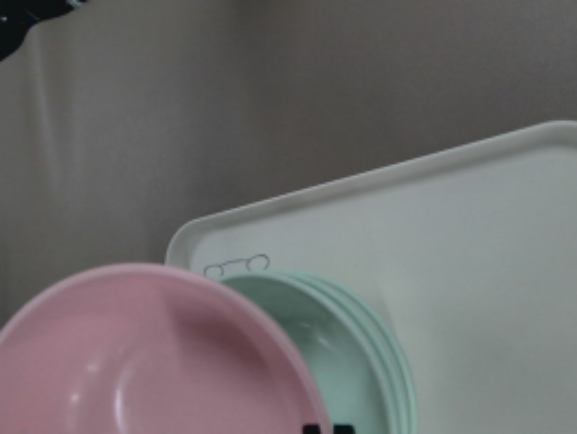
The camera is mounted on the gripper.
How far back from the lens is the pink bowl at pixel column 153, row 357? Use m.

approximately 0.204 m

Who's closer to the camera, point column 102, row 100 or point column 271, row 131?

point column 271, row 131

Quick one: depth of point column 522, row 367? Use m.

approximately 0.224 m

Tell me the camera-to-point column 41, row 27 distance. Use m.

approximately 0.495 m

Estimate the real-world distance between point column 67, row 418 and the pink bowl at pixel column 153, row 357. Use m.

approximately 0.046 m

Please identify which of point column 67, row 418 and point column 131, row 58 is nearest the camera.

point column 67, row 418

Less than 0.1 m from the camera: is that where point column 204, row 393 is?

no

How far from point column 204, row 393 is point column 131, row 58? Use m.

approximately 0.338 m

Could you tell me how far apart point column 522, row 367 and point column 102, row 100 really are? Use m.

approximately 0.418 m

